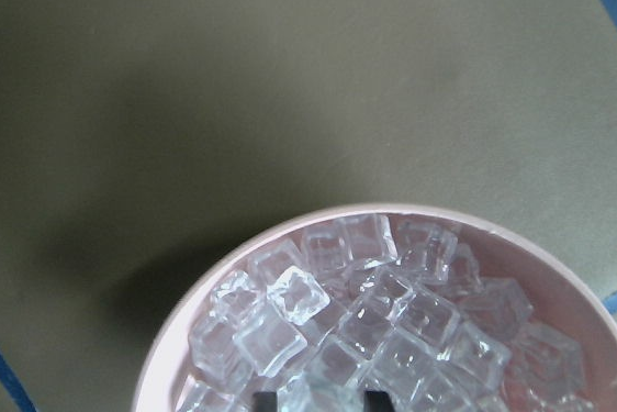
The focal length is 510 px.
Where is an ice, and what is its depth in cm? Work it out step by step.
Position in the image: (295, 293)
Opposite edges: (281, 276), (314, 314)
Size in pixels = √((314 − 281)² + (314 − 276)²) = 50 px
Actual size ≈ 2.3 cm
Depth = focal length × actual size ÷ size in pixels = 510 × 2.3 ÷ 50 = 23.5 cm
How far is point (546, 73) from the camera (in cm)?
27.6
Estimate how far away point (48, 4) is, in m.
0.283
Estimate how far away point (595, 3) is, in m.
0.272
